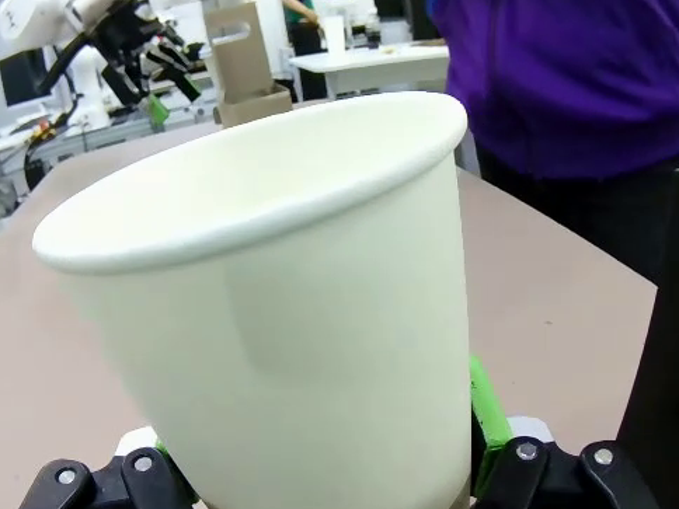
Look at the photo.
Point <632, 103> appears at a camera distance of 410 mm.
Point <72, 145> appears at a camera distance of 2065 mm.
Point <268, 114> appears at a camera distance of 660 mm.
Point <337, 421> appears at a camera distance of 74 mm.
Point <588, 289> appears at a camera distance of 325 mm.
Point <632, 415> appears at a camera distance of 166 mm.
